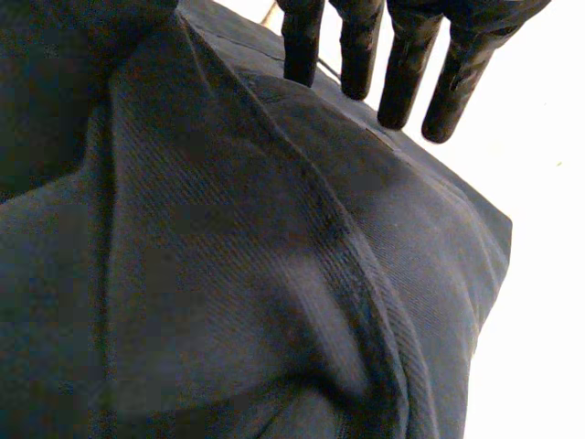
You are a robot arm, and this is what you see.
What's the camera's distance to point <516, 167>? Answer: 56.5 centimetres
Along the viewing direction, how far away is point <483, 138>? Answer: 59.3 centimetres
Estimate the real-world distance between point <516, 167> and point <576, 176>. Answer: 7.6 centimetres
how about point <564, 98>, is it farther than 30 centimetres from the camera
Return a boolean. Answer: true
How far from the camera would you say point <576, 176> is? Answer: 52.1 centimetres
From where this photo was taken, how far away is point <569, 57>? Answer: 52.4 centimetres
